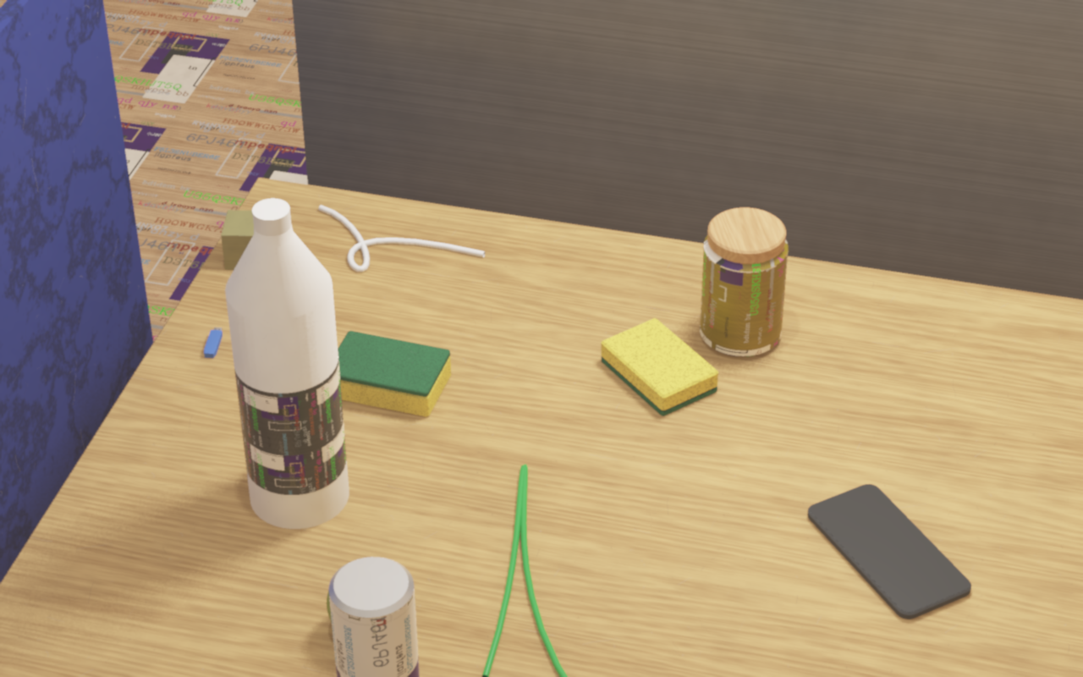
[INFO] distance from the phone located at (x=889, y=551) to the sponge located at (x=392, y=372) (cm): 49
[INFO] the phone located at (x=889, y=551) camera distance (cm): 191
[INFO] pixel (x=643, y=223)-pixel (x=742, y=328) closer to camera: pixel (x=742, y=328)
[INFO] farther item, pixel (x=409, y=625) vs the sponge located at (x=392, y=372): sponge located at (x=392, y=372)
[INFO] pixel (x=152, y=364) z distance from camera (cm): 212
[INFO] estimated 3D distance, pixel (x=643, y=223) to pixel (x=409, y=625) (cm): 86
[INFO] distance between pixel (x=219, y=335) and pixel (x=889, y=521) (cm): 67
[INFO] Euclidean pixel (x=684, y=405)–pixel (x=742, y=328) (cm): 10
